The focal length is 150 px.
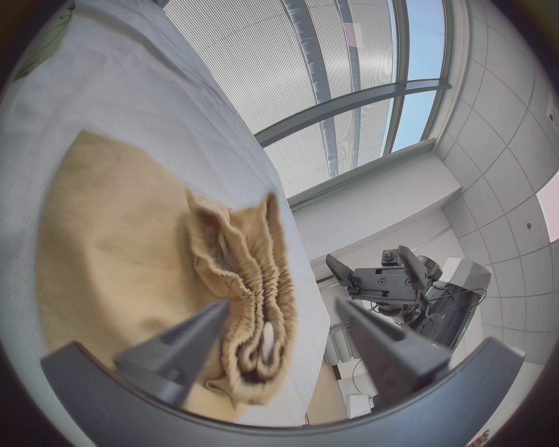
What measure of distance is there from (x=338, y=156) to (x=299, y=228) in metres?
1.062

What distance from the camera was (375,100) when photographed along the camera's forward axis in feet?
3.346

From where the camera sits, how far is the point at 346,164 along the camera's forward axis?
6.046ft

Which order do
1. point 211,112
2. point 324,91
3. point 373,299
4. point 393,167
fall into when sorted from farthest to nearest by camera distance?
1. point 393,167
2. point 324,91
3. point 211,112
4. point 373,299

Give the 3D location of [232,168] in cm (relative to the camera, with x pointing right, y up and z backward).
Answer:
(-13.0, 15.5, -39.6)

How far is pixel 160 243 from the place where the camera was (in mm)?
121

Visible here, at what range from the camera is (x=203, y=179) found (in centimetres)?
24.2

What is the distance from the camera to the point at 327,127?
1282mm

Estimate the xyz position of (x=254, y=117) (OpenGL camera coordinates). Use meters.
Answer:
(-0.210, 0.885, -1.085)

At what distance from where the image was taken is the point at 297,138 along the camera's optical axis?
52.12 inches

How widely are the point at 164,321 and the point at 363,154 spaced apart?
7.538 feet

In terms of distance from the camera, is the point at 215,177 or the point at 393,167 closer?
the point at 215,177

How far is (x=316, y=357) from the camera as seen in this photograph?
0.381m

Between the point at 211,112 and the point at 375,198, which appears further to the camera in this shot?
the point at 375,198

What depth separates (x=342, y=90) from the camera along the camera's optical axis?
1.020 meters

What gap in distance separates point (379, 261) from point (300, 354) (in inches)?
96.15

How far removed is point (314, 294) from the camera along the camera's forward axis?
717 millimetres

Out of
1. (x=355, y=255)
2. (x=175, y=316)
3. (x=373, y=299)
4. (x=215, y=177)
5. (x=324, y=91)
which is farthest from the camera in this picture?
(x=355, y=255)

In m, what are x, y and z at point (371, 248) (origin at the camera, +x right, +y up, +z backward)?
(1.525, -0.417, -2.232)

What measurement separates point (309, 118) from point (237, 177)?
1143 mm

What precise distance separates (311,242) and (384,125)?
179.1 cm

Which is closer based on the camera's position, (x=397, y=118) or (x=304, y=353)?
(x=304, y=353)

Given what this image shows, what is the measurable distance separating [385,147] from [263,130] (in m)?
1.802
